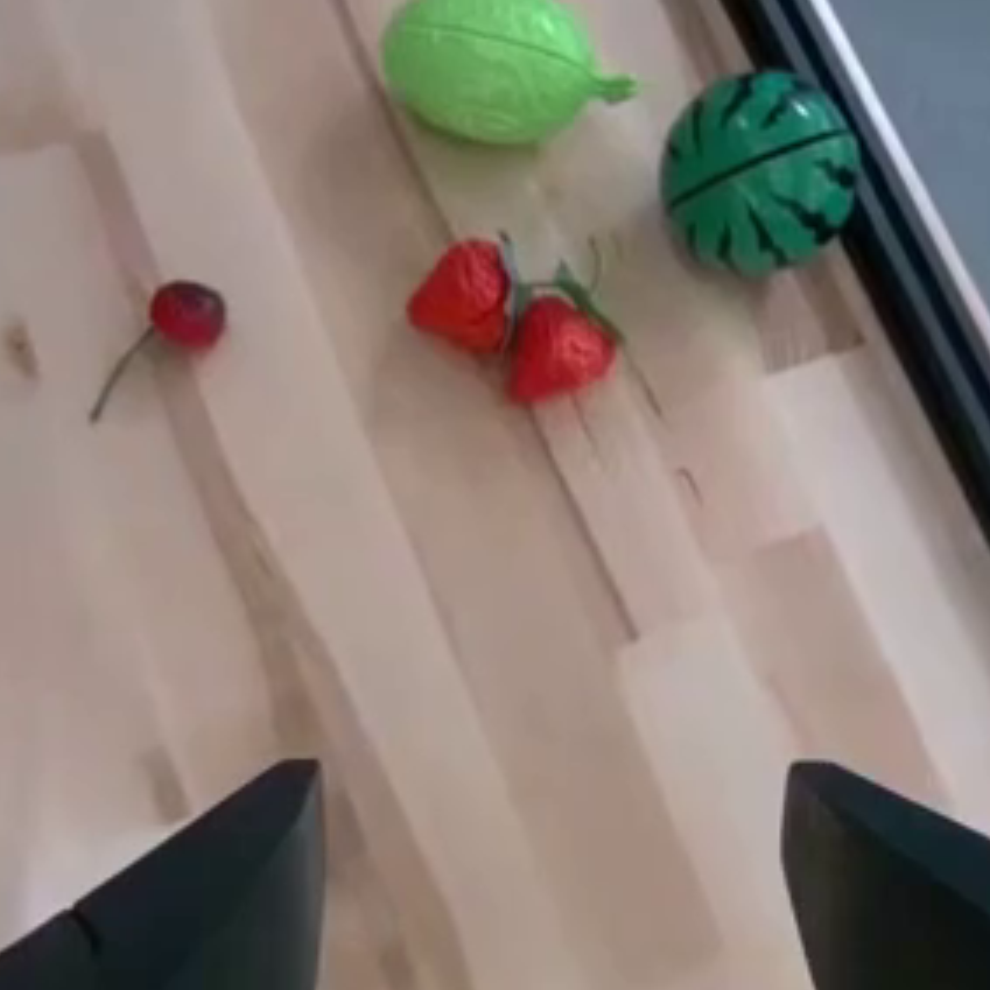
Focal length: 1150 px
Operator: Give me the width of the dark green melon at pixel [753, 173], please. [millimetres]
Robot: Around 60 millimetres across.
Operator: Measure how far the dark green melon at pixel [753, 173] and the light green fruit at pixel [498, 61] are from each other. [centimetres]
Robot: They're about 8.6 centimetres apart.
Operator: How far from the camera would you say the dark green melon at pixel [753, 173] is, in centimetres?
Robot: Maybe 34.4 centimetres.
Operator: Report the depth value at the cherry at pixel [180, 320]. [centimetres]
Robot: Approximately 34.5 centimetres.
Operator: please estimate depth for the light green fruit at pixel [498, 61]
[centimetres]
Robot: I'd say 35.3 centimetres.
